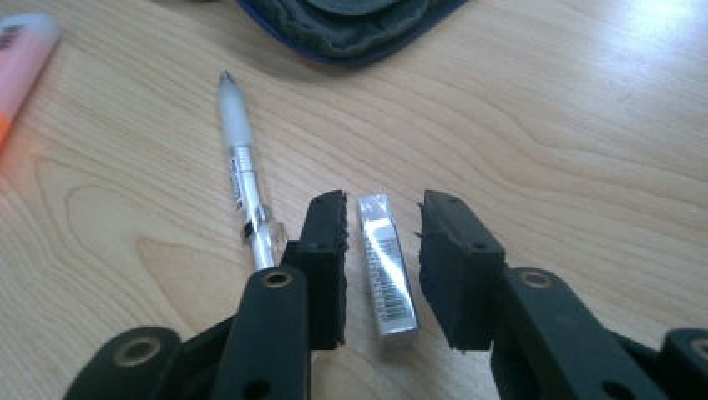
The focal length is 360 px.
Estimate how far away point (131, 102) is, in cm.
17.2
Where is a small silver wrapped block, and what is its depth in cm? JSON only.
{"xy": [386, 267], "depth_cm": 10.1}
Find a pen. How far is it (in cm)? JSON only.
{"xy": [246, 184], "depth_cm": 13.0}
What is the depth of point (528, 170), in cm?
14.0
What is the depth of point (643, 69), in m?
0.17
